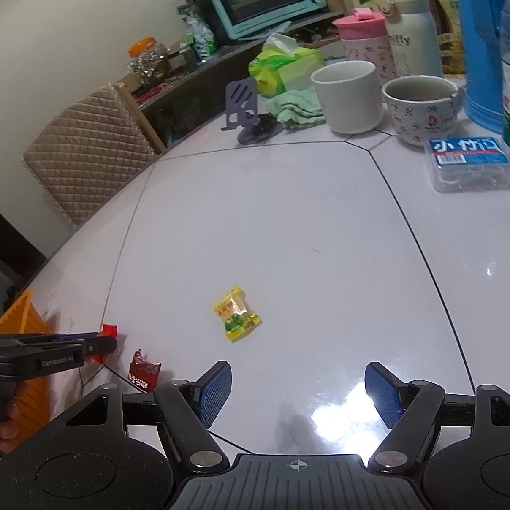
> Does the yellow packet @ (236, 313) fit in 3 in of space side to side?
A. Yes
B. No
A.
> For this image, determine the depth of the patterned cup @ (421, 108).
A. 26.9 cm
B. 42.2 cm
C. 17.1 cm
A.
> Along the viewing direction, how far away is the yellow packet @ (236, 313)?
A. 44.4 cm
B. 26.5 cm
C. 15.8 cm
B.
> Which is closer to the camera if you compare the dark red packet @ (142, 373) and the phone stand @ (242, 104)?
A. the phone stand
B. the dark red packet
B.
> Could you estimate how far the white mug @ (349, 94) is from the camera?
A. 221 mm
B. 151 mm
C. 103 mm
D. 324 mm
D.
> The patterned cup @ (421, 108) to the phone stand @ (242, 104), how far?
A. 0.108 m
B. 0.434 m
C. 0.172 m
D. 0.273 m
D.
